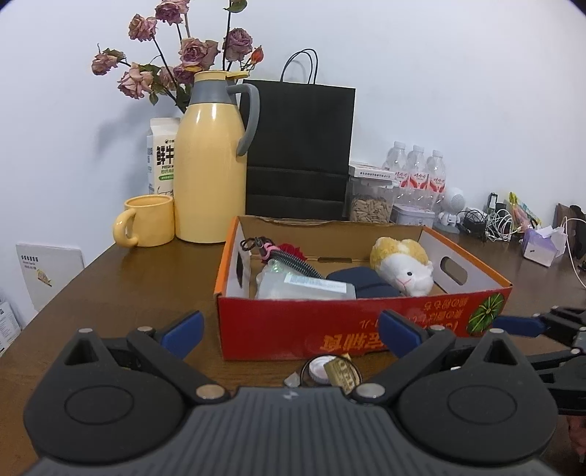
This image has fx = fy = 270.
What's the distance to the surface at (378, 295) from the camera position in centimeters? Round it. Just the number.
Answer: 29
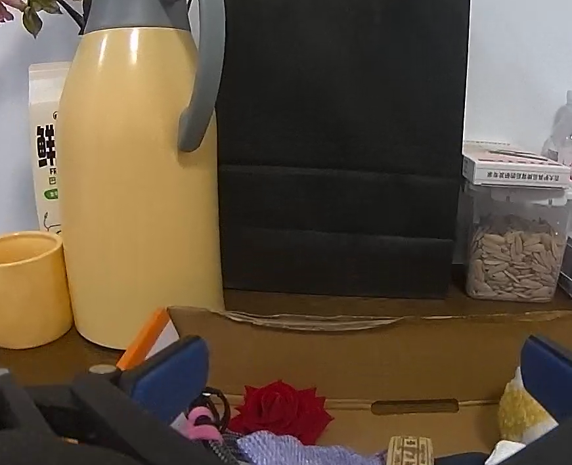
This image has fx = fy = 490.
What's the distance to the surface at (222, 205) from the camera position in centimeters? Round it. Just the number.
Answer: 49
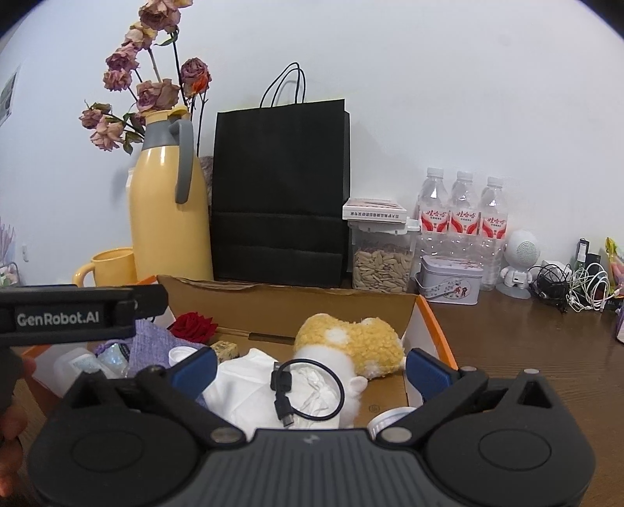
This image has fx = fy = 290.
What's the distance to the surface at (347, 259) from the camera position in centimeters? Round it. Just the number.
Answer: 51
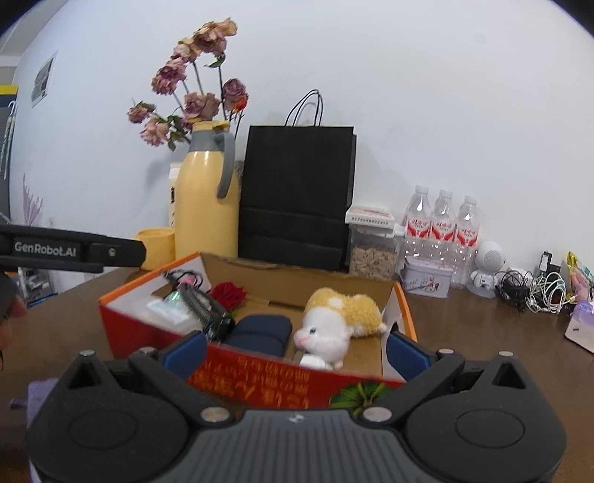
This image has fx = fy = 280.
What's the distance to the surface at (325, 308) from the camera position in centimeters? Round it. Just the number.
Answer: 33
